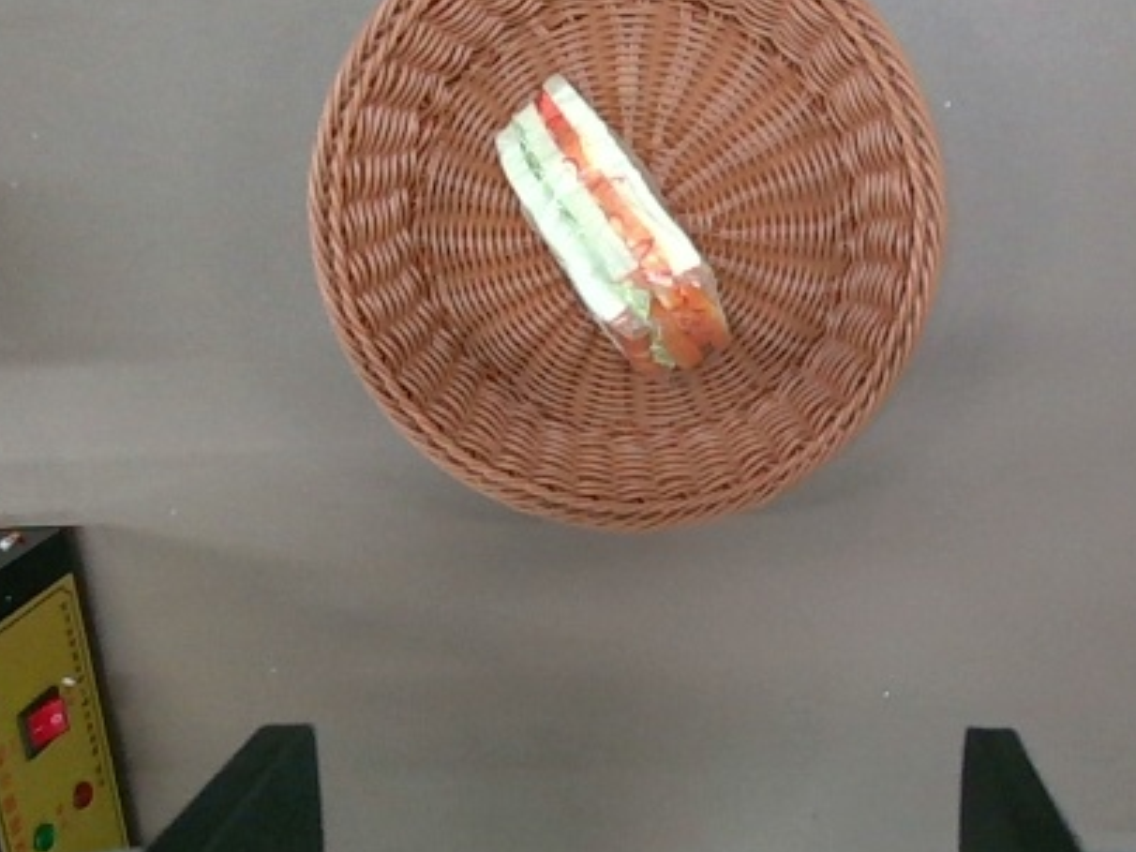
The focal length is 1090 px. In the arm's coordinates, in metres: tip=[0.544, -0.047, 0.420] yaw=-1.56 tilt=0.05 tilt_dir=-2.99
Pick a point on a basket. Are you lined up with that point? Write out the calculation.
Basket: at (400, 366)
Going straight down, the gripper lands at: (693, 350)
Error right in the image ≈ -0.142 m
Error up in the image ≈ -0.011 m
Image right, in the arm's axes = (cos(yaw), sin(yaw)) = (cos(-1.56), sin(-1.56)) = (0.011, -1.000)
Image up, in the arm's axes = (-sin(yaw), cos(yaw)) = (1.000, 0.011)
Move = error right * image right + error up * image up = -0.142 * (0.011, -1.000) + (-0.011) * (1.000, 0.011) = (-0.013, 0.142) m
Target = tip + move = (0.544, -0.047) + (-0.013, 0.142) = (0.531, 0.095) m
Distance to move = sqrt((-0.013)^2 + 0.142^2) = 0.143 m
Lined up (within 0.02 m)? 0.143 >= 0.02, so no
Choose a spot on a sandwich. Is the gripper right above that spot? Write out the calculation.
Sandwich: at (614, 226)
Going straight down, the gripper lands at: (693, 350)
Error right in the image ≈ -0.031 m
Error up in the image ≈ 0.058 m
Image right, in the arm's axes = (cos(yaw), sin(yaw)) = (cos(-1.56), sin(-1.56)) = (0.011, -1.000)
Image up, in the arm's axes = (-sin(yaw), cos(yaw)) = (1.000, 0.011)
Move = error right * image right + error up * image up = -0.031 * (0.011, -1.000) + 0.058 * (1.000, 0.011) = (0.058, 0.032) m
Target = tip + move = (0.544, -0.047) + (0.058, 0.032) = (0.602, -0.015) m
Distance to move = sqrt(0.058^2 + 0.032^2) = 0.066 m
Lined up (within 0.02 m)? 0.066 >= 0.02, so no
